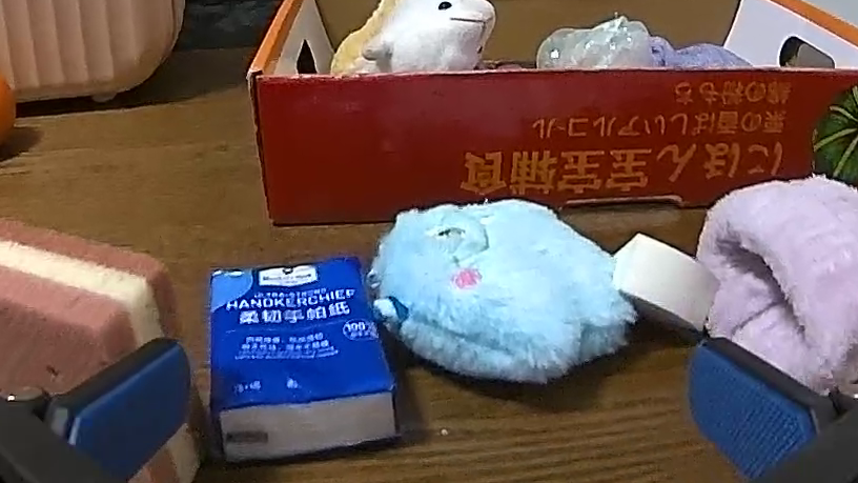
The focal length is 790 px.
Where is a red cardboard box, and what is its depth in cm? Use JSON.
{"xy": [349, 149], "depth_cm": 33.3}
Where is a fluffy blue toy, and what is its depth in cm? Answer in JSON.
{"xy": [495, 293], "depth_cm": 23.8}
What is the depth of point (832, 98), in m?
0.341
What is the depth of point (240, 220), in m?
0.354
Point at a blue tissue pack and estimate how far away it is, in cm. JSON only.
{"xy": [302, 378], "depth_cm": 21.5}
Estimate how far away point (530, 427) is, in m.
0.231
